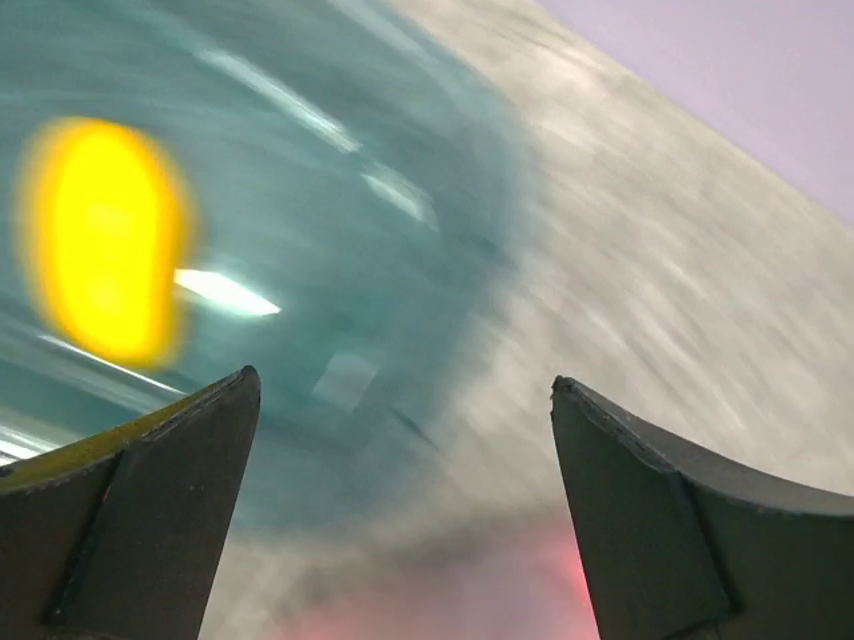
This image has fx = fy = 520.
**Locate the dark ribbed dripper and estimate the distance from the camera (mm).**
I can't find the dark ribbed dripper in this picture.

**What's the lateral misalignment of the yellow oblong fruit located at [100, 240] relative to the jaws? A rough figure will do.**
Left 150 millimeters

